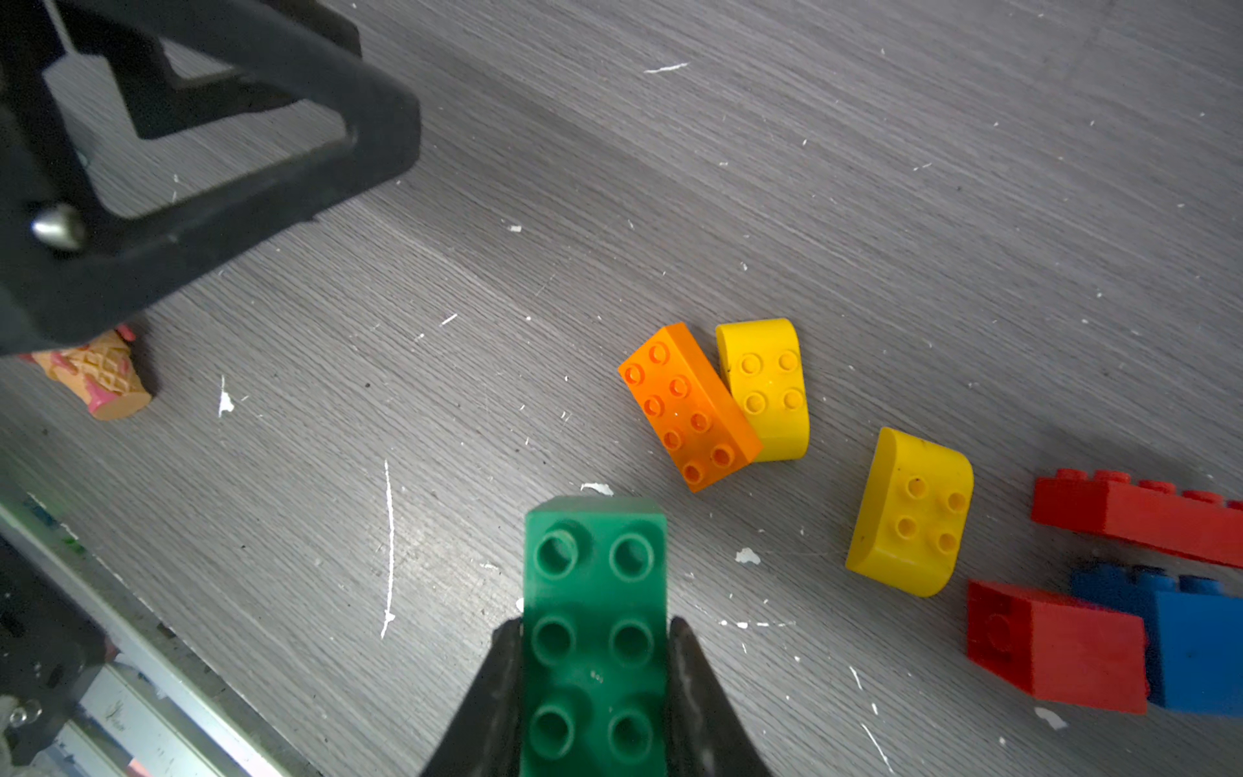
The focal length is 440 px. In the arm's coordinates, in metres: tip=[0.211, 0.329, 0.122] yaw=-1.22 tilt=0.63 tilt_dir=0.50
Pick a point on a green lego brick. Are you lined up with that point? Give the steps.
Green lego brick: at (593, 581)
Spot straight below the gripper: (601, 640)
Gap right in the image ≈ -0.001 m
Gap up in the image ≈ 0.013 m
Image right, in the arm's axes = (cos(yaw), sin(yaw)) = (cos(-1.22), sin(-1.22)) = (0.344, -0.939)
Image up, in the arm's axes = (-sin(yaw), cos(yaw)) = (0.939, 0.344)
Move = gap right × image right + gap up × image up = -0.001 × (0.344, -0.939) + 0.013 × (0.939, 0.344) = (0.012, 0.005) m
Target = tip + move = (0.211, 0.329) + (0.012, 0.005) = (0.223, 0.334) m
Length of the move = √(0.012² + 0.005²) = 0.013 m
Lined up (within 0.02 m)? 0.013 < 0.02, so yes
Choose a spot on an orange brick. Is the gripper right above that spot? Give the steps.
Orange brick: at (705, 432)
Spot straight below the gripper: (601, 640)
Gap right in the image ≈ 0.035 m
Gap up in the image ≈ 0.048 m
Image right, in the arm's axes = (cos(yaw), sin(yaw)) = (cos(-1.22), sin(-1.22)) = (0.344, -0.939)
Image up, in the arm's axes = (-sin(yaw), cos(yaw)) = (0.939, 0.344)
Move = gap right × image right + gap up × image up = 0.035 × (0.344, -0.939) + 0.048 × (0.939, 0.344) = (0.057, -0.016) m
Target = tip + move = (0.211, 0.329) + (0.057, -0.016) = (0.268, 0.313) m
Length of the move = √(0.057² + (-0.016)²) = 0.059 m
Lined up (within 0.02 m)? 0.059 ≥ 0.02, so no
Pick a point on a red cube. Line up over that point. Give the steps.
Red cube: at (1059, 645)
Spot straight below the gripper: (601, 640)
Gap right in the image ≈ 0.158 m
Gap up in the image ≈ -0.024 m
Image right, in the arm's axes = (cos(yaw), sin(yaw)) = (cos(-1.22), sin(-1.22)) = (0.344, -0.939)
Image up, in the arm's axes = (-sin(yaw), cos(yaw)) = (0.939, 0.344)
Move = gap right × image right + gap up × image up = 0.158 × (0.344, -0.939) + (-0.024) × (0.939, 0.344) = (0.032, -0.157) m
Target = tip + move = (0.211, 0.329) + (0.032, -0.157) = (0.243, 0.172) m
Length of the move = √(0.032² + (-0.157)²) = 0.160 m
Lined up before the move (within 0.02 m)? 0.160 ≥ 0.02, so no
